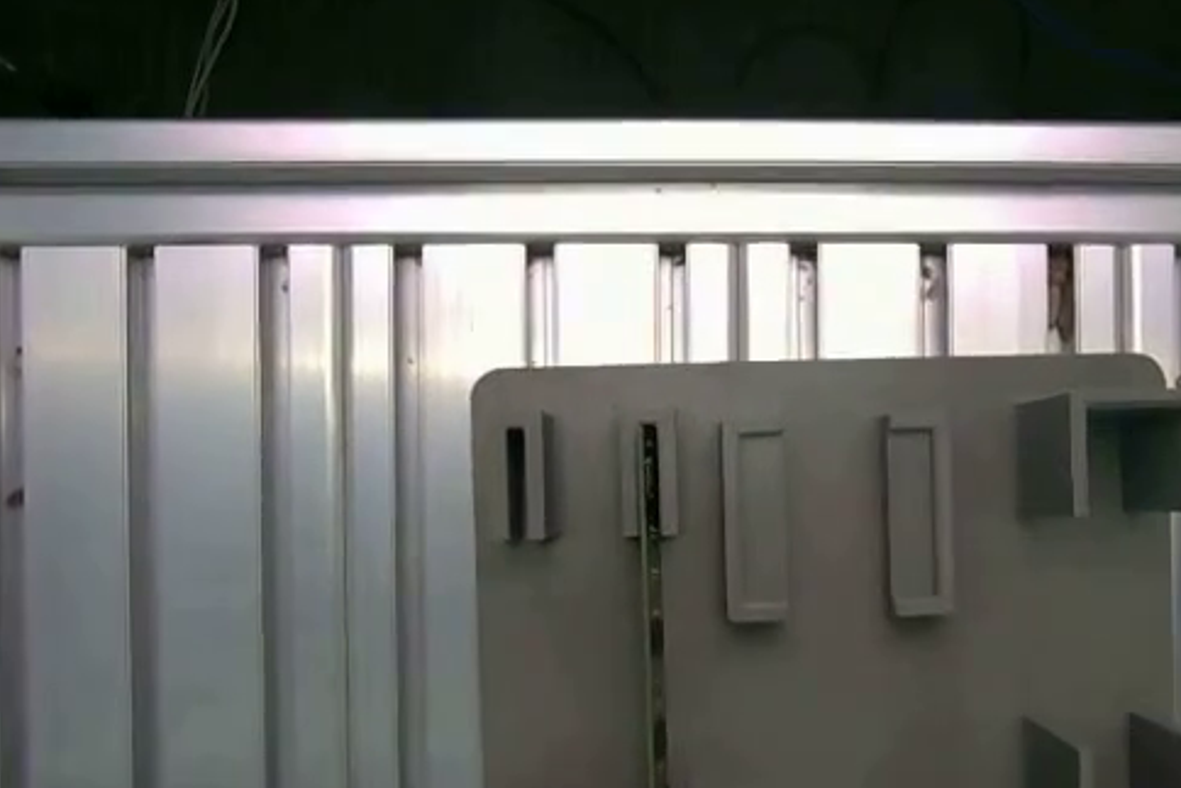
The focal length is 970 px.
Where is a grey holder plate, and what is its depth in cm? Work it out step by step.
Pixel: (882, 613)
Edges: (483, 720), (1171, 702)
Size in the image = √((1171 - 483)² + (720 - 702)²) = 688 px
Physical size ≈ 20.6 cm
Depth = focal length · physical size / size in the image = 970 · 20.6 / 688 = 29.0 cm
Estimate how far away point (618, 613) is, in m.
0.284
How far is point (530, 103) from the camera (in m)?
1.111
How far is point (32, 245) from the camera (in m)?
0.287
